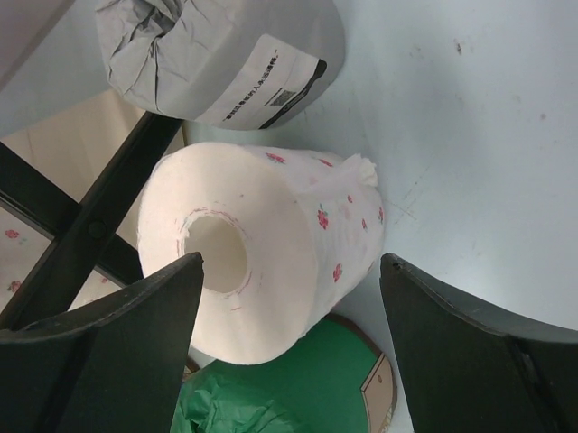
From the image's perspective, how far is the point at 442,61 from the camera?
8.22 inches

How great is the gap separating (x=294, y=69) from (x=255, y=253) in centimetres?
11.1

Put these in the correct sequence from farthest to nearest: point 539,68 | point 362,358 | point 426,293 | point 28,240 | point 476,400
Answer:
point 28,240 → point 362,358 → point 539,68 → point 426,293 → point 476,400

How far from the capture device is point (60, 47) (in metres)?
0.402

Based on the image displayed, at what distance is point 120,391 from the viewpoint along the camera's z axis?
7.8 cm

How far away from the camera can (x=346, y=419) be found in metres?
0.181

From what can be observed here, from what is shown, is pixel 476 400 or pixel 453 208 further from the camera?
pixel 453 208

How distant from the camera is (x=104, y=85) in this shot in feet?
1.201

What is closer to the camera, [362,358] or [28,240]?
[362,358]

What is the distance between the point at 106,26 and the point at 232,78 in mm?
78

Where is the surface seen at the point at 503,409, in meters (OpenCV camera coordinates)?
(0.039, 0.035, 0.065)

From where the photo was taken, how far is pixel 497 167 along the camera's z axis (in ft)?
0.663

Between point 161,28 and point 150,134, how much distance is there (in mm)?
92

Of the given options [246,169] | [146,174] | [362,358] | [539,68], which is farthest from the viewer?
[146,174]

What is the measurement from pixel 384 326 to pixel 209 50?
20.5cm

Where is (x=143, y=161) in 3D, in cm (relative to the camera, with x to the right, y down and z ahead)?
(-10.6, -4.1, 24.9)

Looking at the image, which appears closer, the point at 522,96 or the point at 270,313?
the point at 270,313

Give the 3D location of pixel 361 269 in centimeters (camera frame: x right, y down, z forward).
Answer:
(4.1, 3.0, 21.1)

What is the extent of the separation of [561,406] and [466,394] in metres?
0.024

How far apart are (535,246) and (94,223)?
0.856 ft

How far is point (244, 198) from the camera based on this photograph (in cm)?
15.6

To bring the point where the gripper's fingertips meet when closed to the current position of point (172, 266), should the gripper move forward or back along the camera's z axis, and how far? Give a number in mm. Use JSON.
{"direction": "back", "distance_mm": 28}

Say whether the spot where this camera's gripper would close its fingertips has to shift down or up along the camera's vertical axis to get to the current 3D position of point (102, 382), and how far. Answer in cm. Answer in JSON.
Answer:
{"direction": "down", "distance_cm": 1.7}

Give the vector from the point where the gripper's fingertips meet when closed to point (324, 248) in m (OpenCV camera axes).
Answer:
(0.015, -0.004, 0.006)

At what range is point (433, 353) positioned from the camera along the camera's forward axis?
0.303 ft

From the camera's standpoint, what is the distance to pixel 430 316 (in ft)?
0.309

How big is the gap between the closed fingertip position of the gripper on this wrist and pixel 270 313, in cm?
2.9
